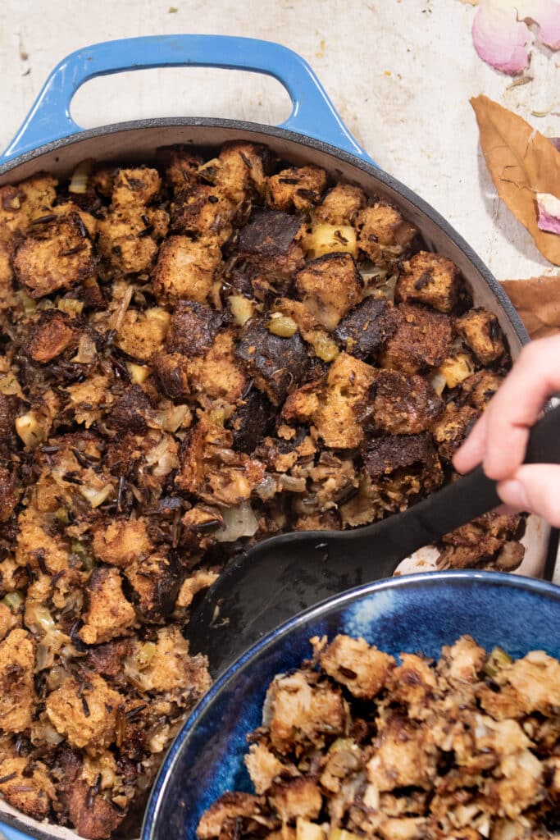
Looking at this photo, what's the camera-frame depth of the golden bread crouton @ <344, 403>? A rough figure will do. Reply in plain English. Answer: It's roughly 43 cm from the lens.
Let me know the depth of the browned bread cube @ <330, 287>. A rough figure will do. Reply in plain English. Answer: 43 cm or so.
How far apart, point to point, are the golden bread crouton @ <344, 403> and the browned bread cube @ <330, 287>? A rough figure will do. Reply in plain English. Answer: It's about 4 cm.
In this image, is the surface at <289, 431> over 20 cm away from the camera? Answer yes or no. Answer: yes
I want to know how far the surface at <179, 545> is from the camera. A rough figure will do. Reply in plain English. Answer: I'd estimate 43 cm.
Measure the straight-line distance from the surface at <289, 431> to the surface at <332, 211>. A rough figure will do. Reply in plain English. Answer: Straight line: 9 cm.
